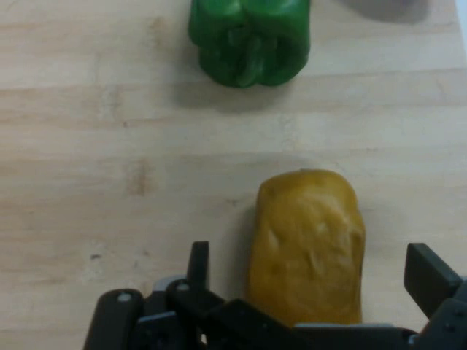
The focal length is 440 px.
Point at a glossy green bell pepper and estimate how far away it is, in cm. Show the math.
Pixel: (253, 41)
Edges: (195, 43), (309, 43)
Apparent size = 309 - 195 = 114 px
True size: about 6.3 cm
Depth = focal length * true size / apparent size = 440 * 6.3 / 114 = 24.3 cm
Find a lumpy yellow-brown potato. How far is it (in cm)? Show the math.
Pixel: (309, 248)
Edges: (253, 245), (363, 250)
Apparent size = sqrt((363 - 253)^2 + (250 - 245)^2) = 110 px
True size: about 5.0 cm
Depth = focal length * true size / apparent size = 440 * 5.0 / 110 = 20.0 cm
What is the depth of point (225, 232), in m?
0.252
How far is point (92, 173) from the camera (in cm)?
26.5
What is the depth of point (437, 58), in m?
0.275
